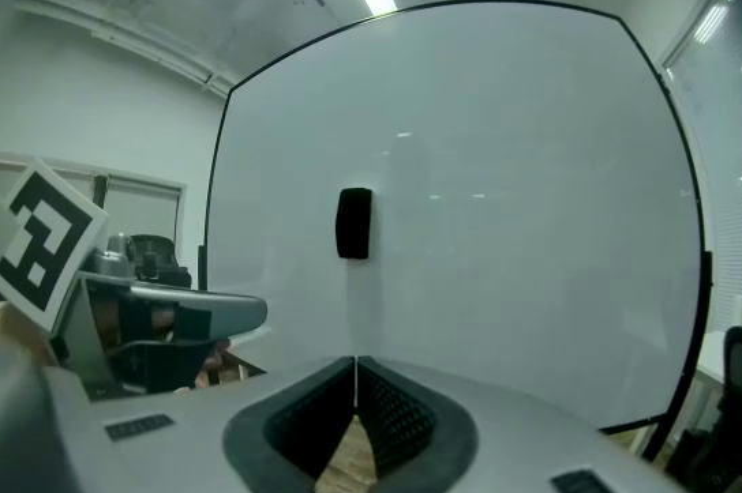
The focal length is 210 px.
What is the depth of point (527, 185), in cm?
22.5
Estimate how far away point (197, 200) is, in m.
1.71
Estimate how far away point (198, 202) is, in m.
1.72
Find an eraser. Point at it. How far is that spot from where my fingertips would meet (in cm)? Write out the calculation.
Where the fingertips would meet: at (338, 352), depth ≈ 10.7 cm
Eraser: at (355, 224), depth ≈ 31.2 cm
Forward = object depth - fingertip depth = 31.2 - 10.7 = 20.5 cm
Right of the fingertips ≈ 1.3 cm
Down from the fingertips ≈ -10.1 cm
Distance = sqrt(forward^2 + right^2 + down^2) = sqrt(20.5^2 + 1.3^2 + (-10.1)^2) = 22.9 cm
